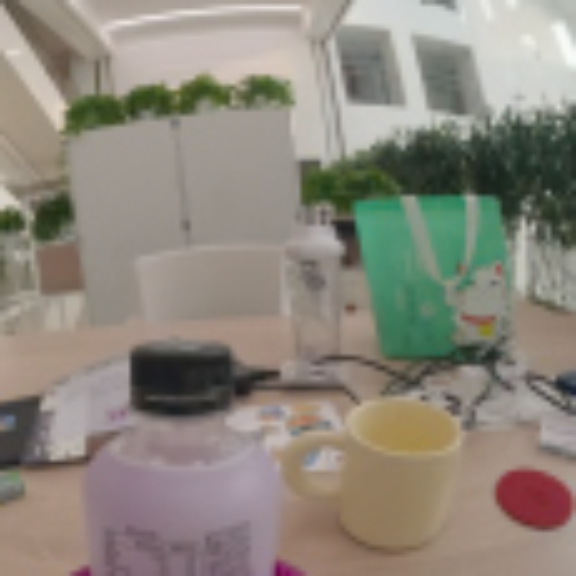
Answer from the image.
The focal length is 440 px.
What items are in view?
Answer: A lilac bottle with a black lid, a yellow mug, a red disc, a green bag, a clear bottle, cables, papers, a white chair, cabinets and plants.
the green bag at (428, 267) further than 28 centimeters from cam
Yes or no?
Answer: Yes
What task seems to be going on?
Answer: Unclear, possibly handling tabletop items
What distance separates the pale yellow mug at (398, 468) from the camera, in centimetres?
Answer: Around 26.7 centimeters
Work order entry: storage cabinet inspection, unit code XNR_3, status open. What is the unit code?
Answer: XNR_3
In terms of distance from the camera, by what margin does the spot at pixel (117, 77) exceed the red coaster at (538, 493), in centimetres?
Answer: Around 652.6 centimeters
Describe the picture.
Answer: A cluttered wooden table in a bright indoor space holds drinkware, a bag, cables and papers, with a chair, cabinets and greenery behind it.
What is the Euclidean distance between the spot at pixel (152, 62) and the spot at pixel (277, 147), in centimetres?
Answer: Around 541.2 centimeters
